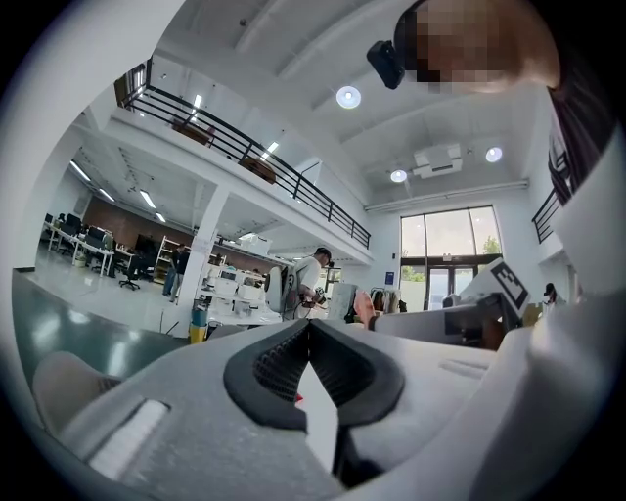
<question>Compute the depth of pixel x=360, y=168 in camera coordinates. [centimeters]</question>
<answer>Somewhere near 503.5 cm.</answer>
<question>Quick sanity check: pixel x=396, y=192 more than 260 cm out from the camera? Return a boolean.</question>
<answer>true</answer>
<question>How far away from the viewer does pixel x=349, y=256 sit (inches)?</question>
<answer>Approximately 182.5 in.</answer>
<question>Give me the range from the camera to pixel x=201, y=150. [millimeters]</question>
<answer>It's 1670 mm away.</answer>
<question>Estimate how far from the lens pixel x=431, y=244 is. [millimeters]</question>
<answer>I'd estimate 4295 mm.</answer>
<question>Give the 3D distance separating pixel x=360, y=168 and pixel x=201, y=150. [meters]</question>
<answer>The distance is about 5.113 m.</answer>
